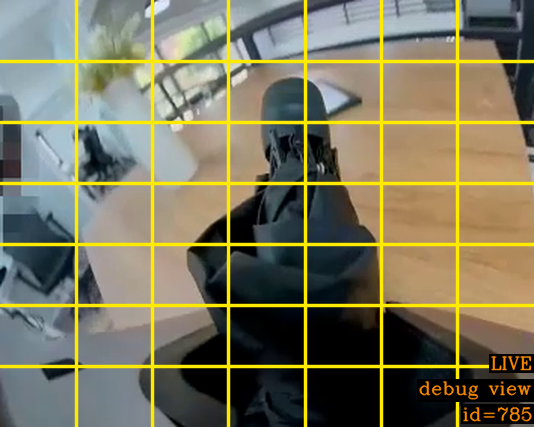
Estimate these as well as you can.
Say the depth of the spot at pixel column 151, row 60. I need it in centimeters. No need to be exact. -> About 549 centimeters.
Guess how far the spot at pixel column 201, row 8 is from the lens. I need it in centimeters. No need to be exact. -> About 433 centimeters.
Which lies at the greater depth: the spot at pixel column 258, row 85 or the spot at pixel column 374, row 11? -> The spot at pixel column 374, row 11.
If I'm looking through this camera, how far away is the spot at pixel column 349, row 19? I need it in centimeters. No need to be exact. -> About 496 centimeters.
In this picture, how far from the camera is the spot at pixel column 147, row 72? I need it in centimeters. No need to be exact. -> About 560 centimeters.
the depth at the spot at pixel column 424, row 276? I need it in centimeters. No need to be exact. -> About 17 centimeters.
